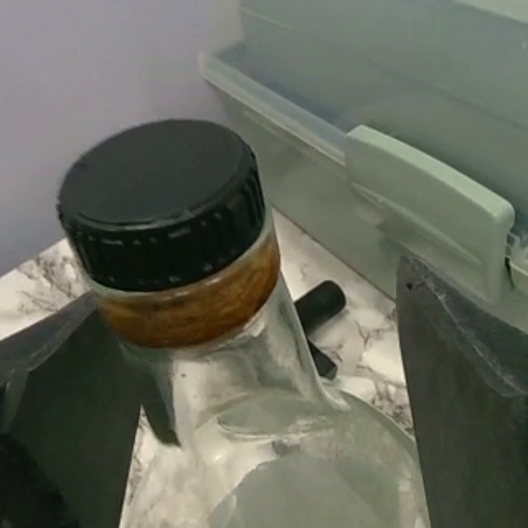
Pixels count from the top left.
To shift a digital zoom from framing the black cap near column 164, row 200 to framing the bare marble, which horizontal direction must the view pan in the image, right or left? left
If the gripper were lined up over the black cap near column 164, row 200 but meant to reach the bare marble, which way should it shift in the image, left or right? left
With pixel rows counted downward from the top edge, which has the smaller row number, the bare marble or the black cap near column 164, row 200? the black cap
Cutting a taut straight cable from the camera to each object, which object, the bare marble or the black cap near column 164, row 200, gets the longer cable? the bare marble
